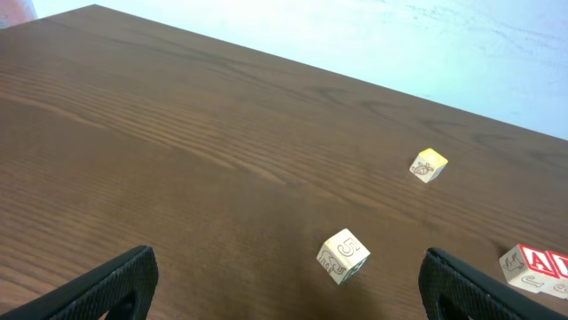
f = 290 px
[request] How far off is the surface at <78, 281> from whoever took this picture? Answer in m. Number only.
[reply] 0.068
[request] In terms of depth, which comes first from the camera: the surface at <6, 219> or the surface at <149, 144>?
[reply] surface at <6, 219>
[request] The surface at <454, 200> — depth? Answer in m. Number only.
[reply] 0.364
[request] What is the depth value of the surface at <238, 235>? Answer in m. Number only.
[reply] 0.267
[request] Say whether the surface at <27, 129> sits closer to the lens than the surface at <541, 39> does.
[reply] yep
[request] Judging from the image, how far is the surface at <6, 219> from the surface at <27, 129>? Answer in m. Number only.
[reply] 0.124
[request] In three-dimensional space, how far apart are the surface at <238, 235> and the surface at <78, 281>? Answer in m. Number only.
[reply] 0.203
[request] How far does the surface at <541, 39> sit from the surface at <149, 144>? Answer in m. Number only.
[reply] 0.672
